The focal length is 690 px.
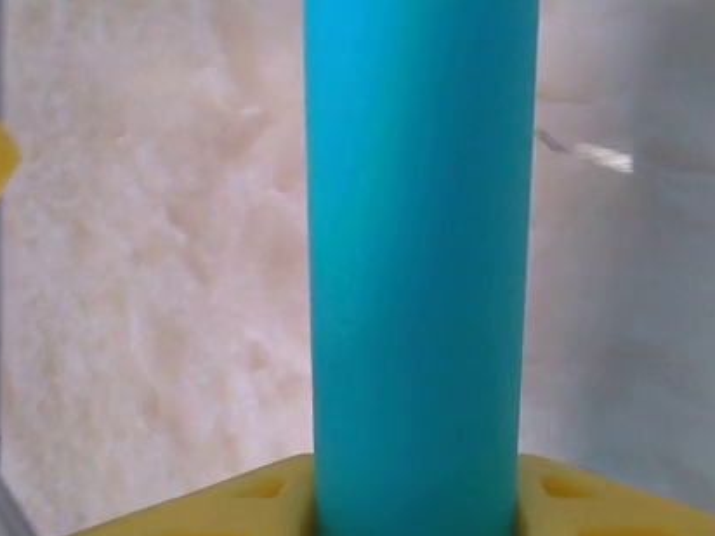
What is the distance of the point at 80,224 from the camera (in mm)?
442

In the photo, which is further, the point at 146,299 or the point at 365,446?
the point at 146,299

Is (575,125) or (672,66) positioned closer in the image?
(672,66)

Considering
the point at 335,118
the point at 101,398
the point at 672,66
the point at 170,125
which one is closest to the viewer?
the point at 335,118

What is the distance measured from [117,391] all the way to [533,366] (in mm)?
297

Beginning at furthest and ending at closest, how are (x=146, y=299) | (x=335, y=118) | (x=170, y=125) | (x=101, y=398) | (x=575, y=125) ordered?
(x=101, y=398), (x=146, y=299), (x=170, y=125), (x=575, y=125), (x=335, y=118)

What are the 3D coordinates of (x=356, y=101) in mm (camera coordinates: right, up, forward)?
(0, 16, 65)

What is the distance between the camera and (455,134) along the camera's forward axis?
0.064 m

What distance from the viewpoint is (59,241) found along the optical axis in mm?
470

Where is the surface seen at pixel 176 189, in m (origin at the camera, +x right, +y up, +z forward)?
(-0.090, 0.039, 0.346)

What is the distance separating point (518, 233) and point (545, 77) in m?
0.130

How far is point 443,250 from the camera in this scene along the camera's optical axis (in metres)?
0.066

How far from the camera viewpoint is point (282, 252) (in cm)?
28.5

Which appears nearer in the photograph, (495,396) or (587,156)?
(495,396)

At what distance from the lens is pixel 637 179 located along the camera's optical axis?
0.555 feet

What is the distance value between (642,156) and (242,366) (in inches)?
8.13

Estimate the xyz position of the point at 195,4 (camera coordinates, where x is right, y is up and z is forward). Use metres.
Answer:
(-0.076, 0.124, 0.319)

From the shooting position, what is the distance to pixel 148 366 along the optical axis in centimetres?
38.8

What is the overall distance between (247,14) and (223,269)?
11.4 centimetres

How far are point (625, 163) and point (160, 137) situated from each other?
0.253 meters

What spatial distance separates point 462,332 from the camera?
6.9 cm

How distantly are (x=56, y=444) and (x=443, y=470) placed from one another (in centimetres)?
49.8

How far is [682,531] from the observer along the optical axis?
68 millimetres
